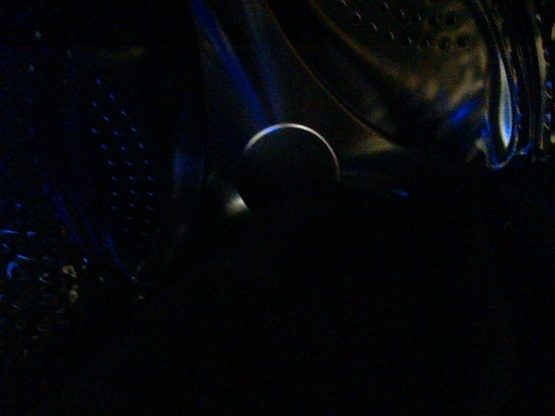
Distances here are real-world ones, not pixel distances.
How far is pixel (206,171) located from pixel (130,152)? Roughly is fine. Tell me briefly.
Close to 0.09 m.
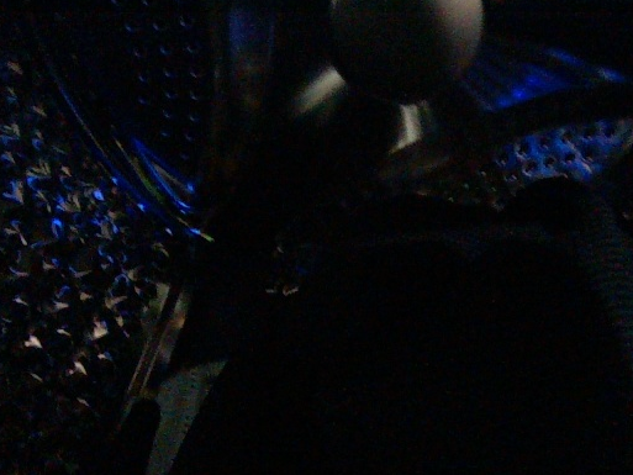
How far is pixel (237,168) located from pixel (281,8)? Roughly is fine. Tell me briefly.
Close to 0.12 m.
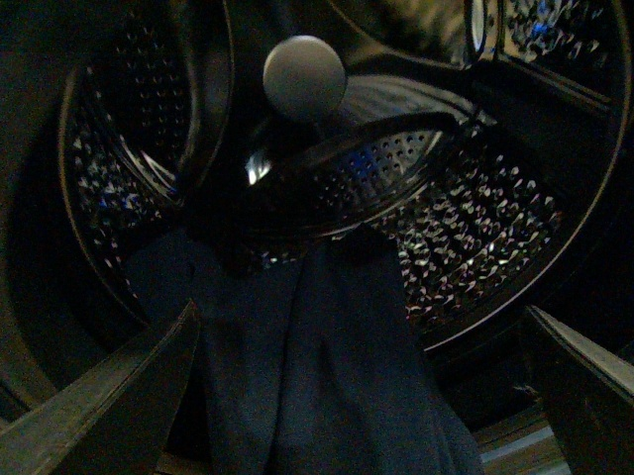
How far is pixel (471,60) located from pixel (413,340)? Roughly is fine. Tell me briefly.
Close to 0.41 m.
